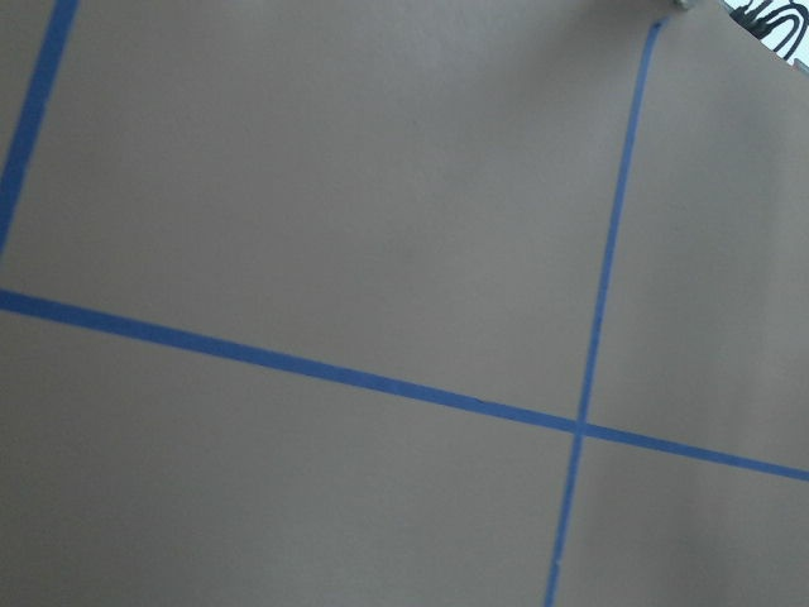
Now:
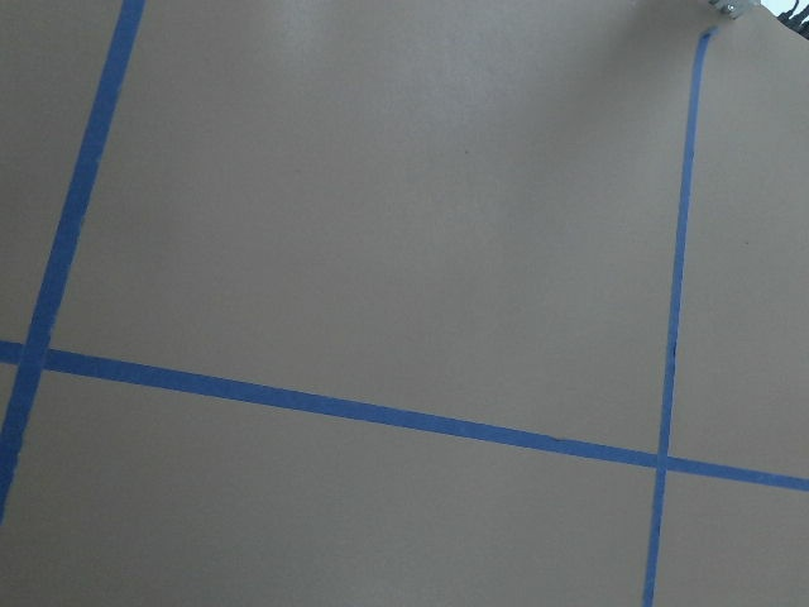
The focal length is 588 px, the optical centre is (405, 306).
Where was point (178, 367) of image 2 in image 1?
[115, 312]
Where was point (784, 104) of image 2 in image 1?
[726, 97]
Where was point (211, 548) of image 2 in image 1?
[142, 486]
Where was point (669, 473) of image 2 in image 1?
[586, 438]
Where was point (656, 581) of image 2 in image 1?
[566, 536]
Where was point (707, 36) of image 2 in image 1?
[658, 25]
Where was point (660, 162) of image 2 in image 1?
[602, 145]
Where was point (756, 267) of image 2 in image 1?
[685, 252]
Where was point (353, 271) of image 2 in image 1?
[294, 230]
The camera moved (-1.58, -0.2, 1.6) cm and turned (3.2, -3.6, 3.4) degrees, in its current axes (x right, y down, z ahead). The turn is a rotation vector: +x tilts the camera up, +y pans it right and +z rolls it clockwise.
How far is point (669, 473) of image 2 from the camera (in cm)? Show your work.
Match in image 1: (586, 438)
Lens distortion: small
Without the rotation = (586, 438) rotated by (-3.2, 3.6, -3.4) degrees = (639, 464)
Disparity in x = 639 - 669 = -30 px
Pixels from centre = 639 - 405 = 234 px
Depth = (focal length * move right - pixels from centre * move ahead) / disparity = (588 * (-1.58) - 234 * 1.6) / (-30) = (-929.04 - 374.4) / (-30) = -1303.44 / (-30) = 43.4 cm
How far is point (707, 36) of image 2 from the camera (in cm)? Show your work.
Match in image 1: (658, 25)
Lens distortion: small
Without the rotation = (658, 25) rotated by (-3.2, 3.6, -3.4) degrees = (679, 42)
Disparity in x = 679 - 707 = -28 px
Pixels from centre = 679 - 405 = 274 px
Depth = (focal length * move right - pixels from centre * move ahead) / disparity = (588 * (-1.58) - 274 * 1.6) / (-28) = (-929.04 - 438.4) / (-28) = -1367.44 / (-28) = 48.8 cm
